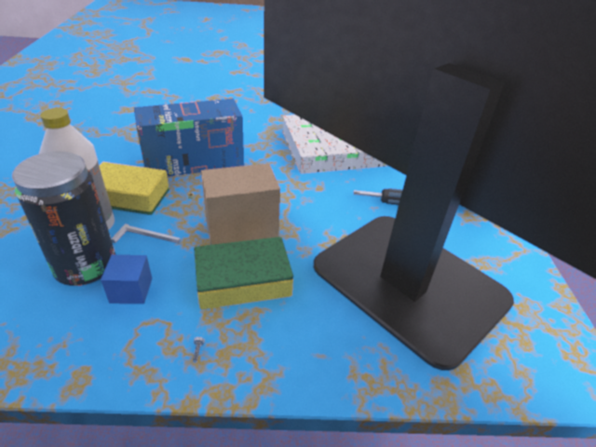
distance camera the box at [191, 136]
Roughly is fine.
685 mm

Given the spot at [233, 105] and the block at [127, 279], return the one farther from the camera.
the spot at [233, 105]

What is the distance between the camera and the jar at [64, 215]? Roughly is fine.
458 mm

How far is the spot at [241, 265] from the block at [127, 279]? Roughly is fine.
130 mm

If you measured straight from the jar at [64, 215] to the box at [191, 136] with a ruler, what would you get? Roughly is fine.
273 mm

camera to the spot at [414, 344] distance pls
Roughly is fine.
481 mm

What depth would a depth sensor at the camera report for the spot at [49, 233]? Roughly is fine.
467 mm

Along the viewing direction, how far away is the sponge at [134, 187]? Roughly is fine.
628 mm

